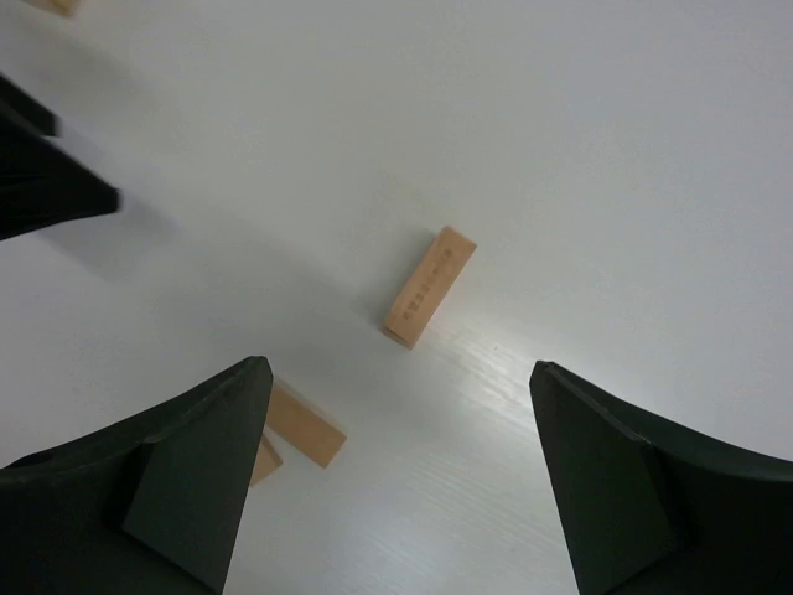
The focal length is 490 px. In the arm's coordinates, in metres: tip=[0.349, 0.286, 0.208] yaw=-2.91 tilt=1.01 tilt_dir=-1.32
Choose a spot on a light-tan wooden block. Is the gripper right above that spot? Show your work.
Light-tan wooden block: at (441, 265)
Going straight down, the gripper lands at: (408, 377)
Offset right in the image ≈ 0.022 m
Offset up in the image ≈ 0.069 m
Image right, in the arm's axes = (cos(yaw), sin(yaw)) = (cos(-2.91), sin(-2.91)) = (-0.973, -0.230)
Image up, in the arm's axes = (-sin(yaw), cos(yaw)) = (0.230, -0.973)
Move = offset right × image right + offset up × image up = 0.022 × (-0.973, -0.230) + 0.069 × (0.230, -0.973) = (-0.006, -0.072) m
New position = tip + move = (0.349, 0.286) + (-0.006, -0.072) = (0.343, 0.214) m
Length of the move = √((-0.006)² + (-0.072)²) = 0.072 m
Lined up (within 0.02 m)? 0.072 ≥ 0.02, so no
